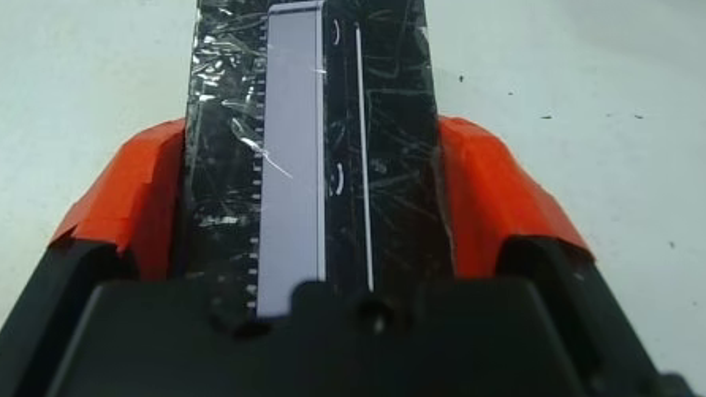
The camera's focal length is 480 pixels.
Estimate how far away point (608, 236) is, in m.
0.140
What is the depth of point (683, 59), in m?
0.183
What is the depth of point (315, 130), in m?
0.117
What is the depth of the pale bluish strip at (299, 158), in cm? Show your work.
Physical size ≈ 1.4 cm
Edge pixels: (263, 158), (323, 158)
Size in the image = 323 - 263 = 60 px
Distance from the camera = focal length × physical size / size in the image = 480 × 1.4 / 60 = 11.2 cm
